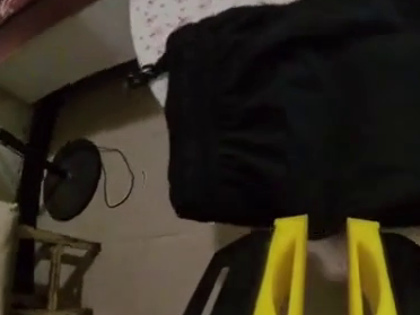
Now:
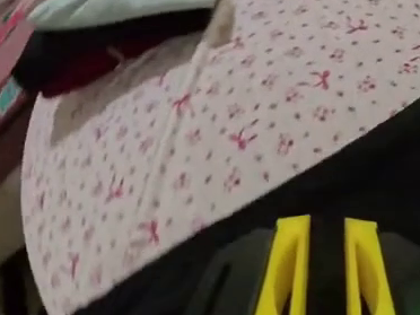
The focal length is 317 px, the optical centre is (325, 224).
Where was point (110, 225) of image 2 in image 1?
[228, 1]
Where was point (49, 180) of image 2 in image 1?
out of view
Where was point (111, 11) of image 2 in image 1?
out of view
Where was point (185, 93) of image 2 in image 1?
out of view
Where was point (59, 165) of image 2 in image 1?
out of view
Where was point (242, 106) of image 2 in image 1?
out of view
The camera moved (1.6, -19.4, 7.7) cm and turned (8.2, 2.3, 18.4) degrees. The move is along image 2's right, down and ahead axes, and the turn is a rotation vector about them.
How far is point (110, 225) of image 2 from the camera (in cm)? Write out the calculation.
Match in image 1: (228, 1)
Lens distortion: too large to triangulate
Depth by eye ~ 31.3 cm
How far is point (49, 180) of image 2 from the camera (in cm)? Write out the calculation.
Match in image 1: out of view, so can't triangulate
Depth by eye ~ 36.0 cm
